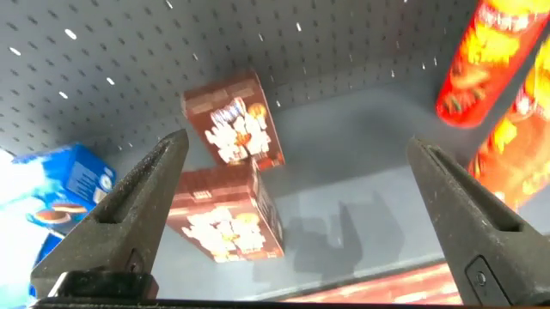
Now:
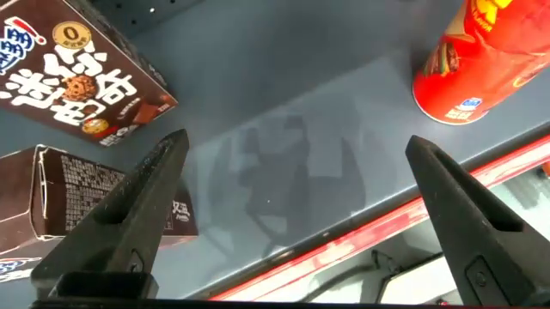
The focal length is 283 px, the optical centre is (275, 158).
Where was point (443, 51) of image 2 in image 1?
[476, 160]
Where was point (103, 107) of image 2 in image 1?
[246, 155]
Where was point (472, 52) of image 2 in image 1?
[493, 164]
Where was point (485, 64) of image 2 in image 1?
[502, 173]
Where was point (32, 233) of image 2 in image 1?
[251, 199]
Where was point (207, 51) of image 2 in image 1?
[310, 135]
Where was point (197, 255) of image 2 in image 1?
[281, 267]
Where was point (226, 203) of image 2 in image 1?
[308, 236]
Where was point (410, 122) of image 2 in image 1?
hidden
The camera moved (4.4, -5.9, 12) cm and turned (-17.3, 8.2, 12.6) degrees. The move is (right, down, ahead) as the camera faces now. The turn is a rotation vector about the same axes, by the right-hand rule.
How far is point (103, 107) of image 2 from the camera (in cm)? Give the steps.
Match in image 1: (246, 155)
Lens distortion: small
Without the rotation = (246, 155) rotated by (17.3, -8.2, -12.6) degrees = (192, 78)
Disparity in x = 192 - 103 = 89 px
Pixels from centre = 192 - 275 = -83 px
Depth = (focal length · move right - pixels from centre · move ahead) / disparity = (283 · 4.4 - (-83) · 12) / 89 = (1245.2 - (-996)) / 89 = 2241.2 / 89 = 25.2 cm
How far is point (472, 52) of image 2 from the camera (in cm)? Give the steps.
Match in image 1: (493, 164)
Lens distortion: small
Without the rotation = (493, 164) rotated by (17.3, -8.2, -12.6) degrees = (433, 38)
Disparity in x = 433 - 472 = -39 px
Pixels from centre = 433 - 275 = 158 px
Depth = (focal length · move right - pixels from centre · move ahead) / disparity = (283 · 4.4 - 158 · 12) / (-39) = (1245.2 - 1896) / (-39) = -650.8 / (-39) = 16.7 cm
